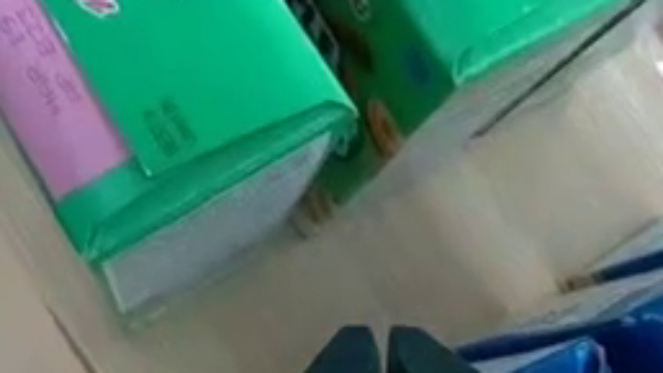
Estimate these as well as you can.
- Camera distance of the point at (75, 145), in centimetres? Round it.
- roughly 11 cm
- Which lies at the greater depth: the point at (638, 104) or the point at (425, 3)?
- the point at (638, 104)
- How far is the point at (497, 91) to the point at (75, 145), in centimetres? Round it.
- roughly 8 cm
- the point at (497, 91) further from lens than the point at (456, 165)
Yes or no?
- no
